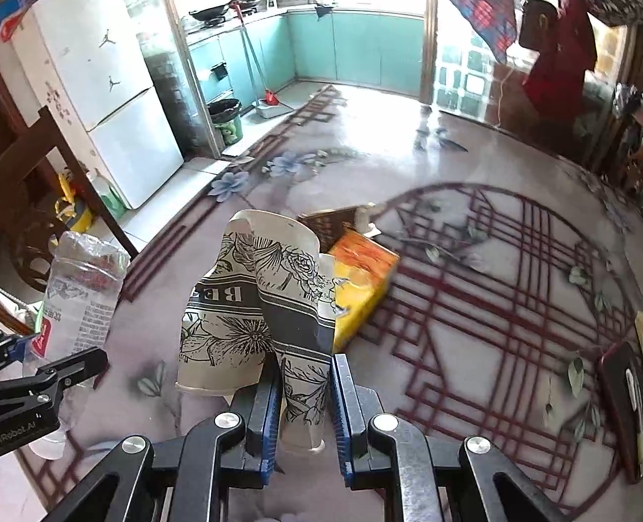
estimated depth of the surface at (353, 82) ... 8 ft
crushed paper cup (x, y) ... (252, 310)
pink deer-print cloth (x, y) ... not in the image
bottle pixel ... (77, 305)
